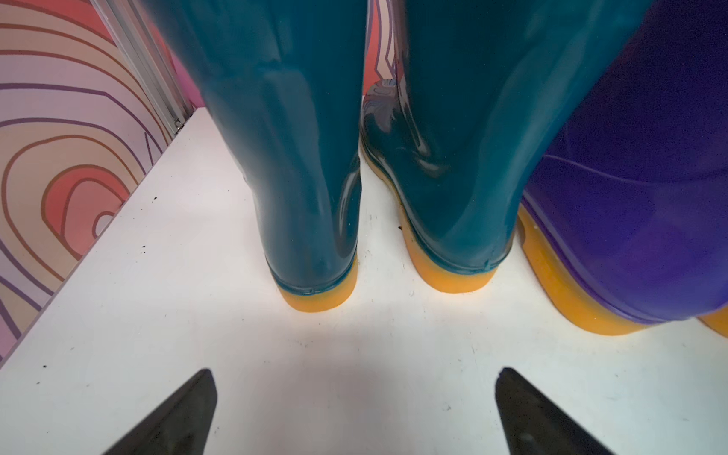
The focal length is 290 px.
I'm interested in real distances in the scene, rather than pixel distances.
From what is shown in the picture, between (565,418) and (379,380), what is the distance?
109 mm

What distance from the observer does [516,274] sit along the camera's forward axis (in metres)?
0.204

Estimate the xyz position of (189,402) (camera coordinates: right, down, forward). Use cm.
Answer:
(-4.9, 4.6, 8.0)

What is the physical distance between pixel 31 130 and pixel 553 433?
41.9 cm

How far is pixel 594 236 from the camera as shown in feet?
0.486

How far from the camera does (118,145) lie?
339mm

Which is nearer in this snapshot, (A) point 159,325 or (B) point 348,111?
(B) point 348,111

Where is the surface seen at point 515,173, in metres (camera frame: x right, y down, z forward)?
(0.065, -0.022, 0.126)

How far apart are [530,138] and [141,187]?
34.7 centimetres

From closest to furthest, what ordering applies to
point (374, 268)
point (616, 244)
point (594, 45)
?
1. point (594, 45)
2. point (616, 244)
3. point (374, 268)

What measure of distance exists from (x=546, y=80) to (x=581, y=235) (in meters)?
0.096

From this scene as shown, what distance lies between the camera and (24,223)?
24.7 cm

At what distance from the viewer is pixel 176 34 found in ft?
0.222

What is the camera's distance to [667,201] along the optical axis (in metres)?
0.119

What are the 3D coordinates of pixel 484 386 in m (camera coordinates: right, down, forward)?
(0.067, 0.082, 0.163)

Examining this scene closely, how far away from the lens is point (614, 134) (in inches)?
5.39

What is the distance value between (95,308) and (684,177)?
0.341 metres

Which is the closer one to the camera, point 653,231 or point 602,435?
point 653,231

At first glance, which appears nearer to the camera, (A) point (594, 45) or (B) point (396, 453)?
(A) point (594, 45)

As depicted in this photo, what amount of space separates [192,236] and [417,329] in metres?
0.201

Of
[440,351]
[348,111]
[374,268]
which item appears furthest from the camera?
[374,268]

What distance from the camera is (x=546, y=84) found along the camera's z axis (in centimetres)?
9.5

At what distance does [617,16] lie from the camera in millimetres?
78
